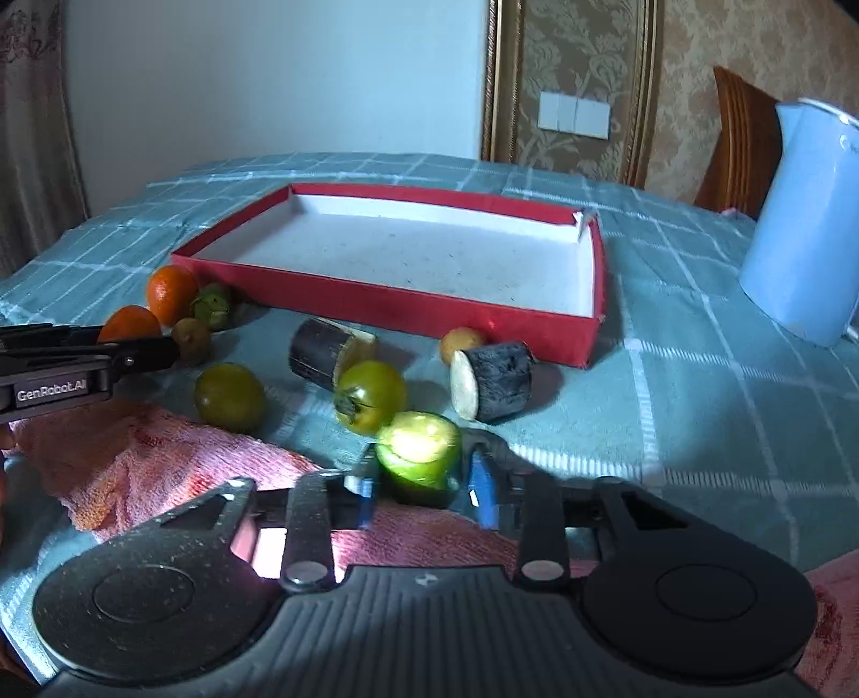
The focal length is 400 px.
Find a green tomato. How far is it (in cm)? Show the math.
Pixel: (371, 391)
Edge pixels: (339, 420), (397, 371)
Span in pixels = sqrt((397 - 339)**2 + (420 - 371)**2) = 76 px
True span ~ 3.3 cm
Depth = focal length * true span / span in pixels = 400 * 3.3 / 76 = 17.4 cm
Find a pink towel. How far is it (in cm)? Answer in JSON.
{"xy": [117, 461], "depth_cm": 13.6}
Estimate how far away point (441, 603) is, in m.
0.050
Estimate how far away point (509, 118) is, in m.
0.755
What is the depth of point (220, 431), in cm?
16.1
